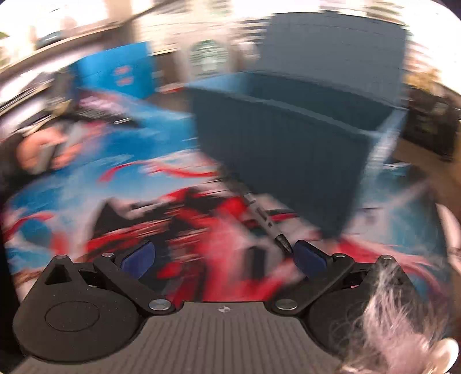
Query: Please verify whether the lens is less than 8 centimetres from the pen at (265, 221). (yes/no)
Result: no
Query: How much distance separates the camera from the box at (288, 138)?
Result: 15 centimetres
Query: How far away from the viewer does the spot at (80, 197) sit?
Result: 24 centimetres
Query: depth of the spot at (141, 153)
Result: 31 centimetres
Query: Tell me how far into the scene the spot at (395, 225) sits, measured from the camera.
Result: 16 centimetres
